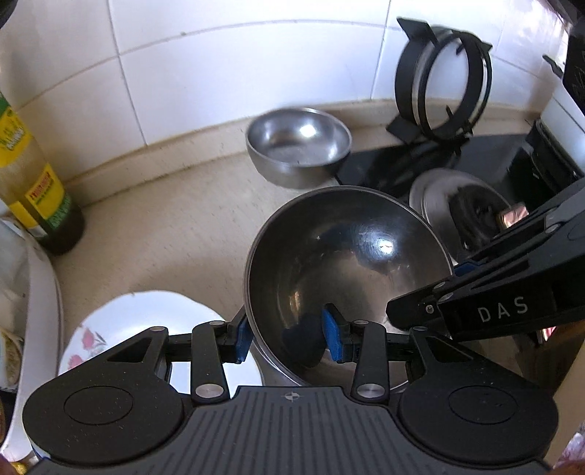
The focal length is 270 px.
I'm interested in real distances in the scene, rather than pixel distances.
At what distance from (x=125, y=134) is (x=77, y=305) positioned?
0.666ft

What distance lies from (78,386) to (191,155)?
1.036 ft

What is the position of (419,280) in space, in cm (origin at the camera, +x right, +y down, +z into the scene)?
(8.5, 2.2, 16.4)

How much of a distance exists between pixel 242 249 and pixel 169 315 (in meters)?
0.099

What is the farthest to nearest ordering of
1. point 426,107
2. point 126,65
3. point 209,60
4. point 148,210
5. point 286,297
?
point 426,107 → point 148,210 → point 209,60 → point 126,65 → point 286,297

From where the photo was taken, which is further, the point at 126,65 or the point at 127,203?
the point at 127,203

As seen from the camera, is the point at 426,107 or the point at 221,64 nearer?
the point at 221,64

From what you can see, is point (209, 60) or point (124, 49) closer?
point (124, 49)

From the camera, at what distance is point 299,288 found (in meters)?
0.171

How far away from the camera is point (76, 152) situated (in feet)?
0.774

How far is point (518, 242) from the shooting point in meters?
0.127

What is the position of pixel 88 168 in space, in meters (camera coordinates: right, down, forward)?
(-0.254, -0.099, 0.262)

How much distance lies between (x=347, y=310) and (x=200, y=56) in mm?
283

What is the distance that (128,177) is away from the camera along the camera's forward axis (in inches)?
11.56

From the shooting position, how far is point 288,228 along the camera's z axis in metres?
0.158

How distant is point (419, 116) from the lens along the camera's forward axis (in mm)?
315

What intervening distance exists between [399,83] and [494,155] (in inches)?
10.21

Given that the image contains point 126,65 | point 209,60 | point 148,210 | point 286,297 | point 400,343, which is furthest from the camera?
point 148,210

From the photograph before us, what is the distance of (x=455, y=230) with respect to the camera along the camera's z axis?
277 mm

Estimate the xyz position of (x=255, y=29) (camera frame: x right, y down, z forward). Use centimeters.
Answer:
(-3.7, -23.6, 22.1)

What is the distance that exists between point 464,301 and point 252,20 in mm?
309

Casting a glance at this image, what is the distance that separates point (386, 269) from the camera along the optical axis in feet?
0.581

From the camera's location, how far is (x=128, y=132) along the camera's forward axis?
257 millimetres
